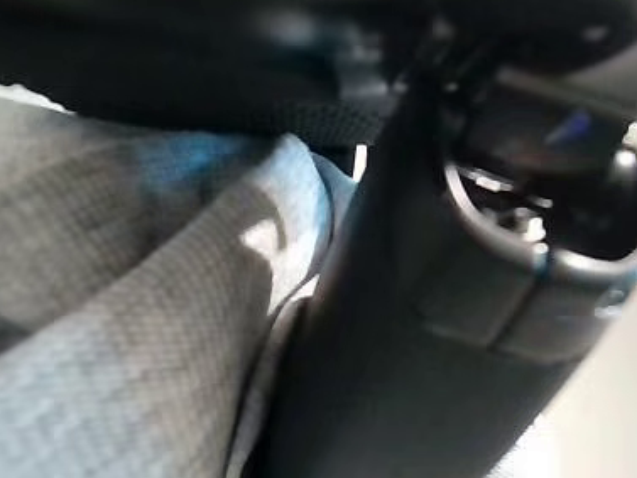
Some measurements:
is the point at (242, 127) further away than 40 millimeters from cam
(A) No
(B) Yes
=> (B)
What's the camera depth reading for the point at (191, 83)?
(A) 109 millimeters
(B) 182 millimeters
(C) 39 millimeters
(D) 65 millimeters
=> (D)
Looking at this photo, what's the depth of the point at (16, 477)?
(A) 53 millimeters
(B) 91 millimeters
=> (A)
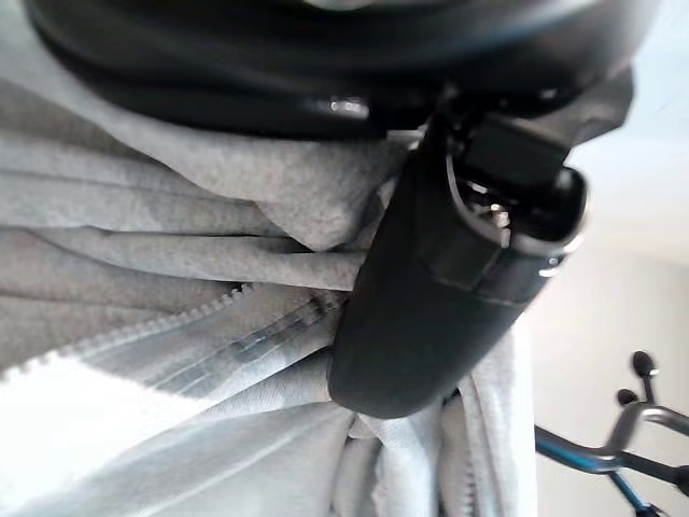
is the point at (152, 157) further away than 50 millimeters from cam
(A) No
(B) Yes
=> (B)
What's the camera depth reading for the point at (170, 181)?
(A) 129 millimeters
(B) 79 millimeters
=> (B)
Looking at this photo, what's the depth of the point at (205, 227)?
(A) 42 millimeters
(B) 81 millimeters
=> (B)
